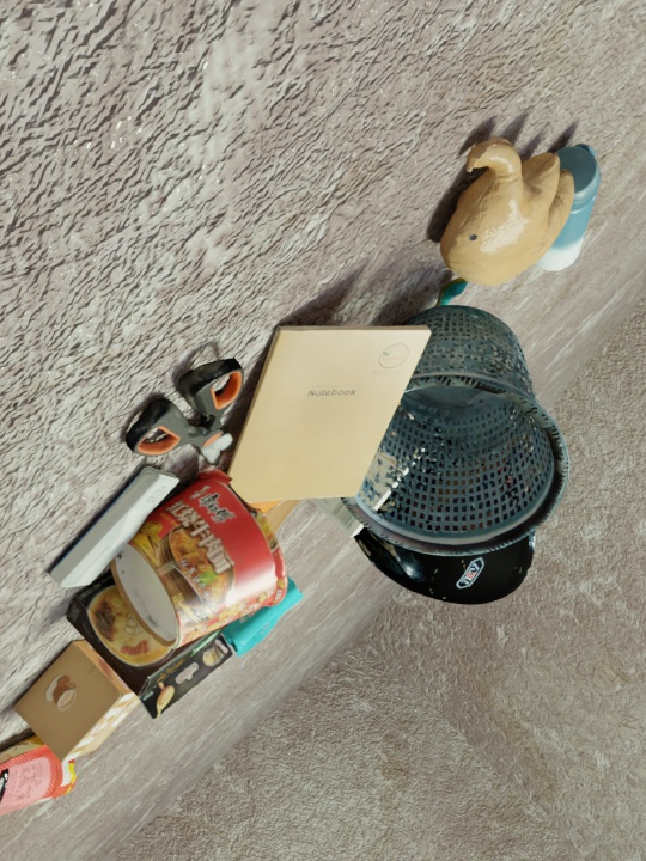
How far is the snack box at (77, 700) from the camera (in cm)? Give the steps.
Edge pixels: (39, 739), (111, 668)
Actual span across the line of sight ≈ 10.3 cm
Apparent span = √((111 − 39)² + (739 − 668)²) = 101 px
Focal length ≈ 1100 px
Distance from the camera = focal length × actual span ÷ apparent span = 1100 × 10.3 ÷ 101 = 112.2 cm
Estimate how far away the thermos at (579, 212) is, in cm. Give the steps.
Edge pixels: (581, 143), (559, 271)
Actual span across the line of sight ≈ 14.4 cm
Apparent span = √((581 − 559)² + (271 − 143)²) = 130 px
Distance from the camera = focal length × actual span ÷ apparent span = 1100 × 14.4 ÷ 130 = 121.8 cm
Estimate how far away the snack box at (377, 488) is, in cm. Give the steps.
Edge pixels: (394, 455), (334, 520)
Actual span across the line of sight ≈ 11.0 cm
Apparent span = √((394 − 334)² + (520 − 455)²) = 88 px
Distance from the camera = focal length × actual span ÷ apparent span = 1100 × 11.0 ÷ 88 = 137.5 cm
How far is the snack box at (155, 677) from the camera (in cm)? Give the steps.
Edge pixels: (101, 575), (197, 686)
Actual span across the line of sight ≈ 13.6 cm
Apparent span = √((197 − 101)² + (686 − 575)²) = 147 px
Distance from the camera = focal length × actual span ÷ apparent span = 1100 × 13.6 ÷ 147 = 101.8 cm
